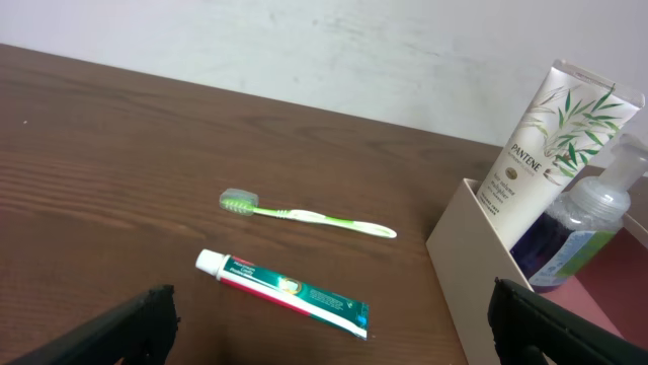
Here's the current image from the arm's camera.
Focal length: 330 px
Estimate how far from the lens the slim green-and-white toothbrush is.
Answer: Approximately 33.3 cm.
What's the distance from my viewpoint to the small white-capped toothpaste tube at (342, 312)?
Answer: The small white-capped toothpaste tube at (342, 312) sits about 25.8 cm away.
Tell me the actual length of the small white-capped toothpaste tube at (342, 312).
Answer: 14.4 cm end to end.
